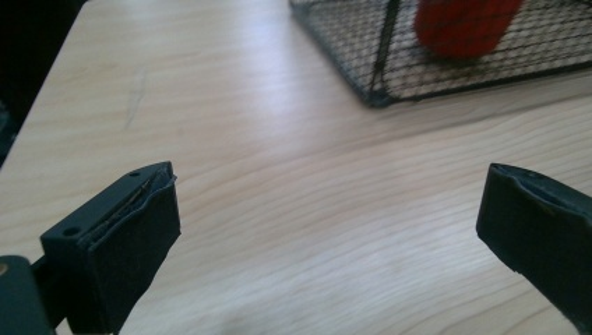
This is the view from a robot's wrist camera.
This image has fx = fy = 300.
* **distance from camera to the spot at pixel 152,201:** 3 inches
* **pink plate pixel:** Not visible
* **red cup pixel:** 465,28
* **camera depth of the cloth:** Not found
